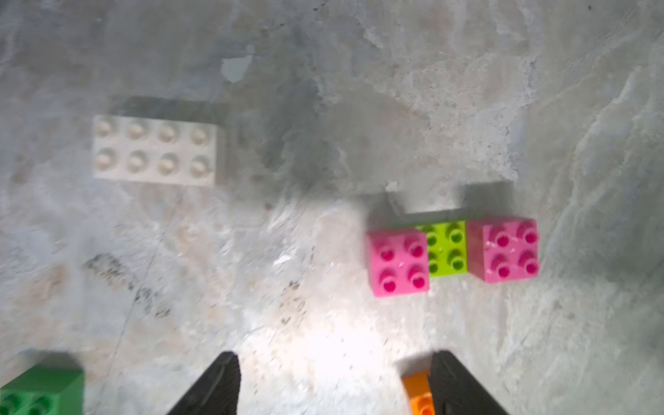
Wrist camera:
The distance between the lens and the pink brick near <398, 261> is 6.3 in.
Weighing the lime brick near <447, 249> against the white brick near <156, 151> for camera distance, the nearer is the white brick.
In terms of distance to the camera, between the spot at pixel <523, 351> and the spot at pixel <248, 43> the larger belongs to the spot at pixel <523, 351>.
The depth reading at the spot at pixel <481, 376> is 7.8 in.
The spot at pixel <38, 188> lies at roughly 6.8 in from the camera.
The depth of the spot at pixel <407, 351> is 7.7 in.
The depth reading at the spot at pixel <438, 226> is 7.1 in.
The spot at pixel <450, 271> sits 7.1 in from the camera.
